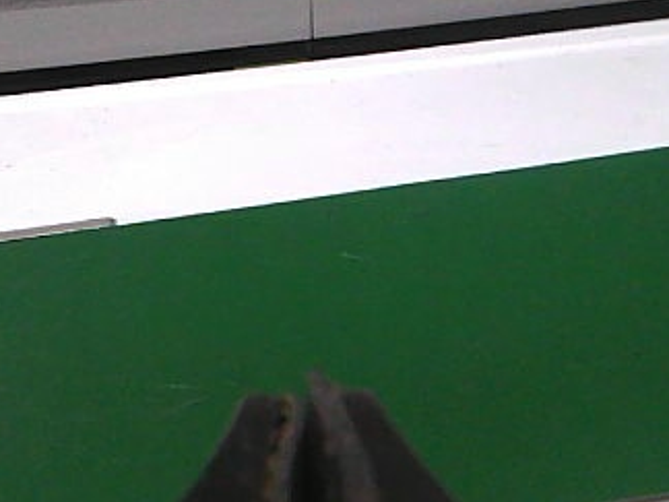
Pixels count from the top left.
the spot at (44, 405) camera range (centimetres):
33.8
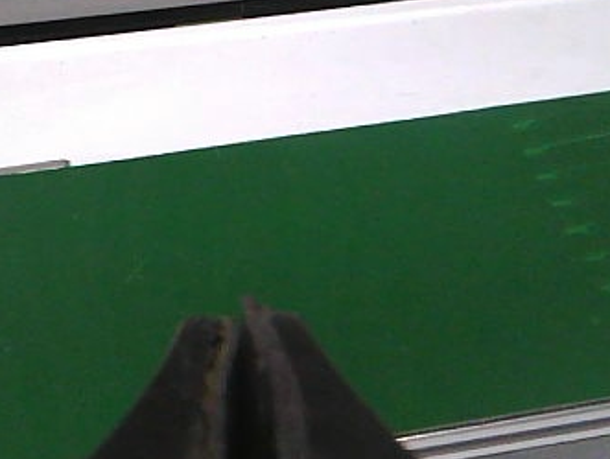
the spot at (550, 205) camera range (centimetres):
37.6
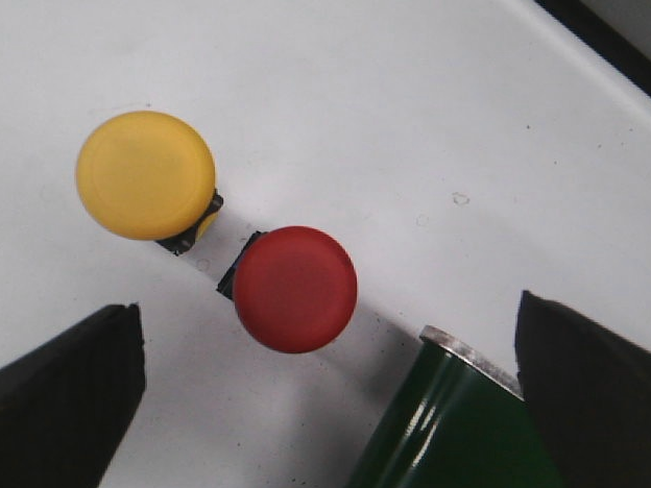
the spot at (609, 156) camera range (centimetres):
27.6
